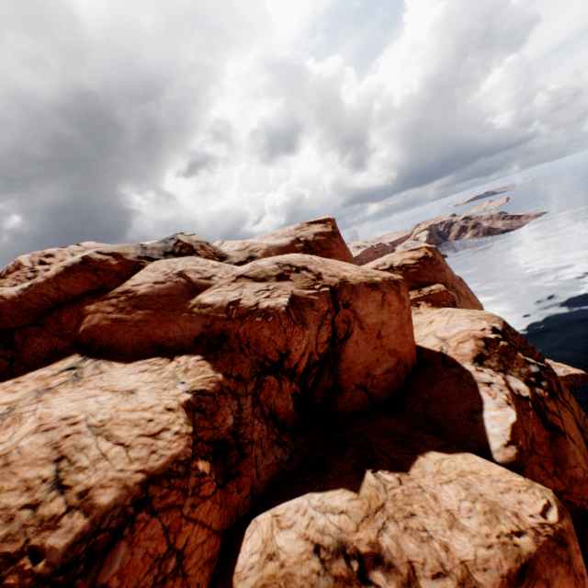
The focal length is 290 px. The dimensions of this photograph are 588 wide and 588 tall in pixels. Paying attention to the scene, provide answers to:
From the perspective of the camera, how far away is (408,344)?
22.8 meters

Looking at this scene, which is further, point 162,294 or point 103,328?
point 162,294

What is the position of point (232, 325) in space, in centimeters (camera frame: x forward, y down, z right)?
(1681, 181, -349)

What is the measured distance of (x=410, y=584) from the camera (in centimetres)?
955

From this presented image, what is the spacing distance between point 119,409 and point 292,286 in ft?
38.2

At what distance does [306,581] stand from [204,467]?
4.93m

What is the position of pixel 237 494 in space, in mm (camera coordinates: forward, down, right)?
(12281, 8386, -2360)

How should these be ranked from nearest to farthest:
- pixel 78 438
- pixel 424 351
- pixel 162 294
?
pixel 78 438, pixel 162 294, pixel 424 351

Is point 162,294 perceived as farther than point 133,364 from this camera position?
Yes

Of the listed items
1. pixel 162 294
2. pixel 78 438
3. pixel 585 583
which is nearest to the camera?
pixel 78 438

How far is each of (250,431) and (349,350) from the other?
9195 millimetres

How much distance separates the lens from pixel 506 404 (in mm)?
17328

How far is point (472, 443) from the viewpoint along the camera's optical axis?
665 inches

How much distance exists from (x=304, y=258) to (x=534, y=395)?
59.1ft

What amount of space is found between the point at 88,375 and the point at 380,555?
1466cm

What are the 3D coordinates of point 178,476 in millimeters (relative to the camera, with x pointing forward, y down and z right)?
(10133, 6286, -3974)

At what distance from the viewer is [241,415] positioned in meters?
14.4

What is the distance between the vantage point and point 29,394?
13.2m

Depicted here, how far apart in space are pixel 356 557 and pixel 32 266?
3027 cm

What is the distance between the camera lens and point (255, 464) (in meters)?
13.5

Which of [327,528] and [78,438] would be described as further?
[327,528]

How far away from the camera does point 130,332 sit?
55.0 ft

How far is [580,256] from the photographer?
68812mm
